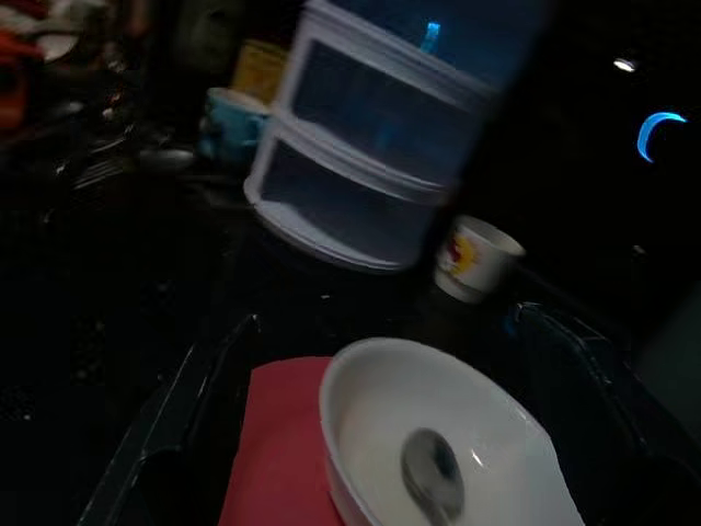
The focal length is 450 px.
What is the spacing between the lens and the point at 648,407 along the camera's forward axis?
0.07m

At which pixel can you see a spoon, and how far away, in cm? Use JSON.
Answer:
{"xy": [434, 471], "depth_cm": 25.0}

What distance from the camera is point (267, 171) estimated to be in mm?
508

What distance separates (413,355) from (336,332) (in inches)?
4.64

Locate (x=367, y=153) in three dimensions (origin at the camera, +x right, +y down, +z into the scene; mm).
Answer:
(18, -104, 459)

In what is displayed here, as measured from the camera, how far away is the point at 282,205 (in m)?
0.52

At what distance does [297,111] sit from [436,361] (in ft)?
1.04

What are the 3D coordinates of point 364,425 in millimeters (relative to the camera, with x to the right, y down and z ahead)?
(8, 99, 256)

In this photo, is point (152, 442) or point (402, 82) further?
point (402, 82)

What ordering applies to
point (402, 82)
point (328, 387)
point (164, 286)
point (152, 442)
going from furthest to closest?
1. point (402, 82)
2. point (164, 286)
3. point (328, 387)
4. point (152, 442)

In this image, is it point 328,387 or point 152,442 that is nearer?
point 152,442

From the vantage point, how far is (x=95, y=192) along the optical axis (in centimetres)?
41.7

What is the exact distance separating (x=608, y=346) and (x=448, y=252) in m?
0.46

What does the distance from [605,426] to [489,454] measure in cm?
20.9

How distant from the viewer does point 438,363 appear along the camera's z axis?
0.29 metres

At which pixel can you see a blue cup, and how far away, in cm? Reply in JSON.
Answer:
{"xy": [229, 122], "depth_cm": 56.5}

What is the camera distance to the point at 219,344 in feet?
0.28

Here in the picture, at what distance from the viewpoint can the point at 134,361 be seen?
0.26m

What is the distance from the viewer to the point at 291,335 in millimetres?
356
